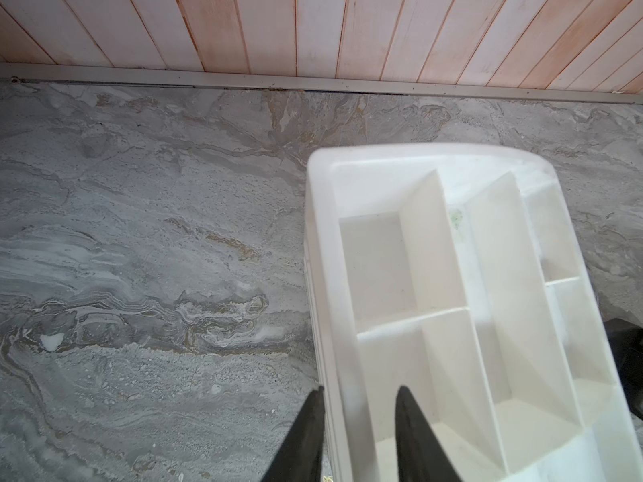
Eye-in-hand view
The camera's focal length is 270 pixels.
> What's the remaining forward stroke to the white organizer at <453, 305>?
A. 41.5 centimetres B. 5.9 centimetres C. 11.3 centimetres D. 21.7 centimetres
B.
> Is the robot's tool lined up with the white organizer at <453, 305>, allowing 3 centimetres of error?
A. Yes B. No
B.
